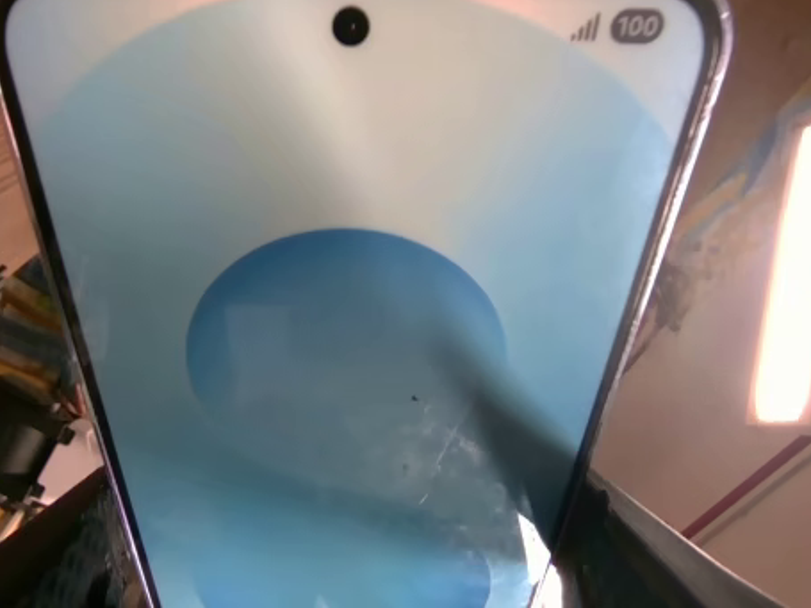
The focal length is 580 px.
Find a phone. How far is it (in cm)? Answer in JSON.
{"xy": [355, 159], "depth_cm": 6.3}
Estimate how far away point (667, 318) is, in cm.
242.4
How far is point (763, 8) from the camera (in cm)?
75.9
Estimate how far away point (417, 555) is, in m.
0.096
